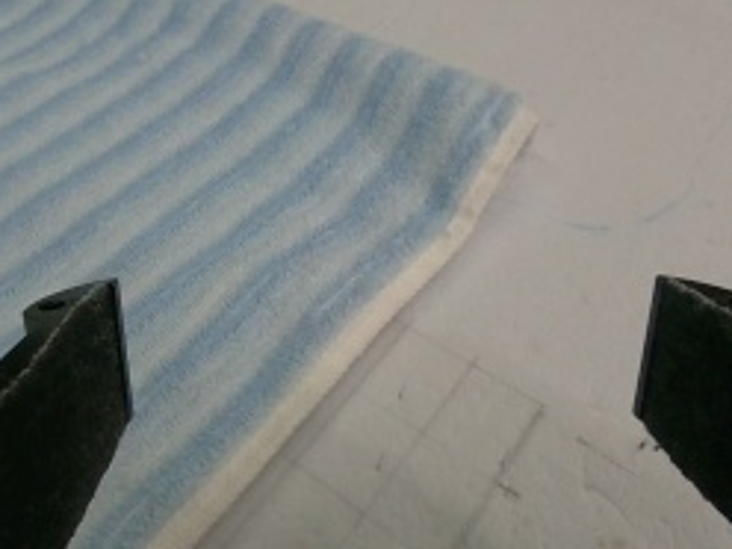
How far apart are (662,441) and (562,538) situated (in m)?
0.053

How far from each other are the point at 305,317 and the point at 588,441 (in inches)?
3.00

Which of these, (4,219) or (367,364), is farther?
(4,219)

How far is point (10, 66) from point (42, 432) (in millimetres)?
218

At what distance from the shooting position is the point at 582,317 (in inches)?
7.05

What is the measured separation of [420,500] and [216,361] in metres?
0.060

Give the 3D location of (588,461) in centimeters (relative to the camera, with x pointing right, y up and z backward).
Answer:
(5.1, -4.3, -15.1)

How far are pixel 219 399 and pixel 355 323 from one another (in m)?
0.041

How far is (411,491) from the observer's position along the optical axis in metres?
0.144

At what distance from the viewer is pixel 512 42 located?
26.5cm

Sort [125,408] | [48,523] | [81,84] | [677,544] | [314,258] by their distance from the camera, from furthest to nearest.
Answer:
[81,84]
[314,258]
[677,544]
[125,408]
[48,523]

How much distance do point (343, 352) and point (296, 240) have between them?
0.135ft

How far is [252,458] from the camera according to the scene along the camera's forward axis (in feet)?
0.477

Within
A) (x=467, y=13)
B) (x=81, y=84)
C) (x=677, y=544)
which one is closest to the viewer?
(x=677, y=544)

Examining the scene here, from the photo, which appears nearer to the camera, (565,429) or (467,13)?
(565,429)

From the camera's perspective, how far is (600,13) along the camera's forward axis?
284 mm

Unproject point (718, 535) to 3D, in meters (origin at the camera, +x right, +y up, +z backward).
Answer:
(0.076, -0.056, -0.142)

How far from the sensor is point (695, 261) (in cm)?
19.5

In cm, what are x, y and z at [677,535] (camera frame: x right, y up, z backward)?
(6.7, -5.6, -14.2)

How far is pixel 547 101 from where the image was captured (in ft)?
0.793

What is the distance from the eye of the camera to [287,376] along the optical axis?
0.524ft

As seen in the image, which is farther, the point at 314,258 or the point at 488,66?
the point at 488,66

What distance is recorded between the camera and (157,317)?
0.552ft
